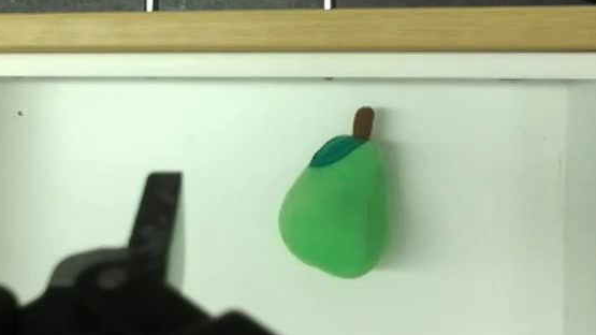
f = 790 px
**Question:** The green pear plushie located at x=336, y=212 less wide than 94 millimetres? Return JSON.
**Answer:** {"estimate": true}

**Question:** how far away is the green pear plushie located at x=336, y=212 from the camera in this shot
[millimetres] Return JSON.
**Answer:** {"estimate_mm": 396}

